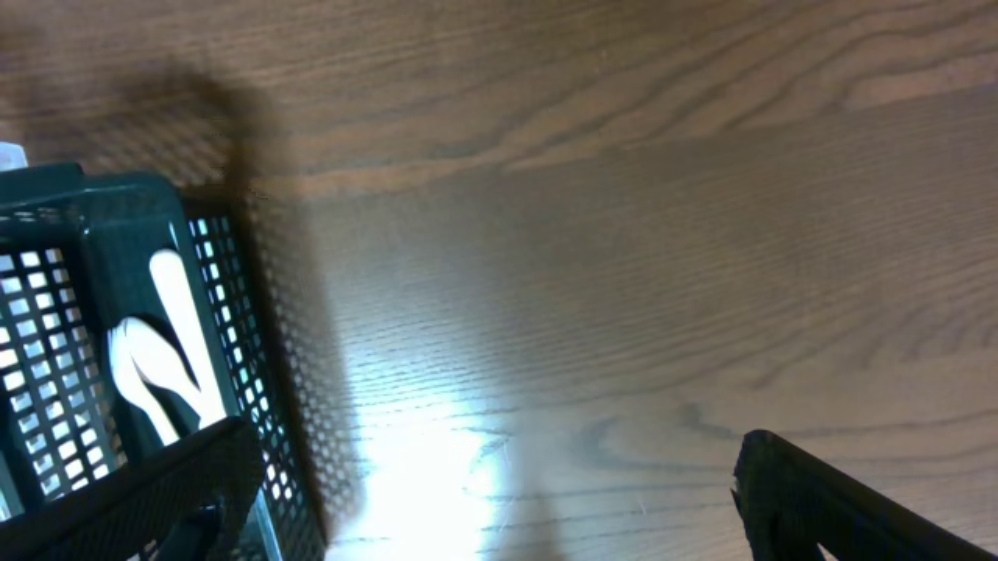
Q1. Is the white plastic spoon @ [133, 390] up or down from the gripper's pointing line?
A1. Move down.

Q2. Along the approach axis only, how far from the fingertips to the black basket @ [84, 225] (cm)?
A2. 22.3 cm or so.

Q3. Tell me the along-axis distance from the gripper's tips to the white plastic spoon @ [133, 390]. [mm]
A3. 194 mm forward.

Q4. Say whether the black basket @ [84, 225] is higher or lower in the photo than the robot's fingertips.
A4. The black basket @ [84, 225] is higher in the photo.

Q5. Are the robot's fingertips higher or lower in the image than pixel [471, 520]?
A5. In the image, the robot's fingertips appear higher than pixel [471, 520].

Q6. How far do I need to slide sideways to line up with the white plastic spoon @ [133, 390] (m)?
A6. Just about 0.237 m to the left.

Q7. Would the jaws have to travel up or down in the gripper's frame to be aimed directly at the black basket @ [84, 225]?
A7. You'd move down.

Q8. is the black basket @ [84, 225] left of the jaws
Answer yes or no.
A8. yes

